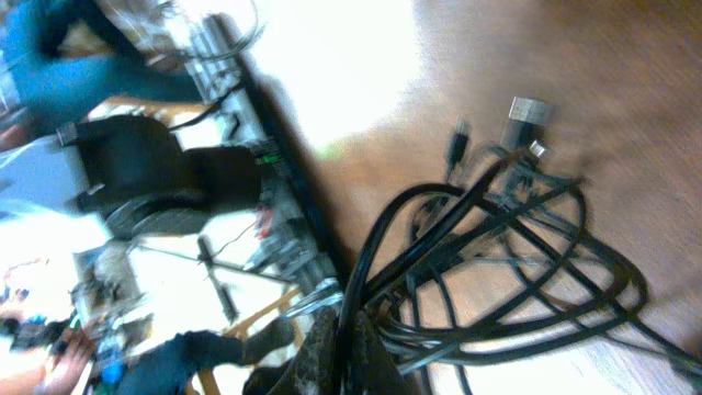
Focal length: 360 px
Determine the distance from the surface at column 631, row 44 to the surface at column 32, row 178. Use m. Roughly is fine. 0.33 m or so.
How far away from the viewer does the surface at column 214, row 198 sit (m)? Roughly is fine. The camera is 0.29 m from the surface at column 214, row 198.
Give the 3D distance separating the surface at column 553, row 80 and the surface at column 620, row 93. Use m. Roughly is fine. It's about 0.03 m.
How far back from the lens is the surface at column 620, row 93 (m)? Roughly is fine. Approximately 0.18 m.
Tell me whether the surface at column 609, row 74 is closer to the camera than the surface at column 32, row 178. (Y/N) Y
